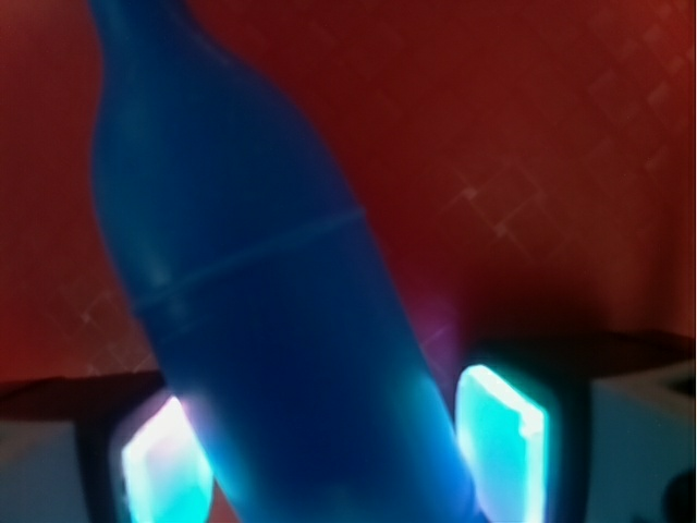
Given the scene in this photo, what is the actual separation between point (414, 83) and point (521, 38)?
0.070 ft

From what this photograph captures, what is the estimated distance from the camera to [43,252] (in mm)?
74

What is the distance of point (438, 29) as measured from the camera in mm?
63

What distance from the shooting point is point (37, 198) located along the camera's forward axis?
73mm

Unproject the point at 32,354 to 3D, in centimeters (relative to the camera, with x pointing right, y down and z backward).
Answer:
(-7.1, 2.1, -7.9)

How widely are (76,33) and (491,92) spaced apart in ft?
0.271

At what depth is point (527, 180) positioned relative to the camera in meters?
0.065

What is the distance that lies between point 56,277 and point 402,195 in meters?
0.075

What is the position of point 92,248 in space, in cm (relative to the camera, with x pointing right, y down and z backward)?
(-5.0, -0.4, -7.3)

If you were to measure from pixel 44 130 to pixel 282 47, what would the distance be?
0.053m

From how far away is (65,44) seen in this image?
67mm

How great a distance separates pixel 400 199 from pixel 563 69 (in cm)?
3.9

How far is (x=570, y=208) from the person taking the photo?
0.064 metres

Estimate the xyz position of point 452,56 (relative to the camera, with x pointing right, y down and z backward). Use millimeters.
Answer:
(22, -39, -64)

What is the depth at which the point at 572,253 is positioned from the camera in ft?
0.207

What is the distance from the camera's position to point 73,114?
0.227ft

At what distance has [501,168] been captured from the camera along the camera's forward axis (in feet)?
0.216

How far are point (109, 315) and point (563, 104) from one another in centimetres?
10.0
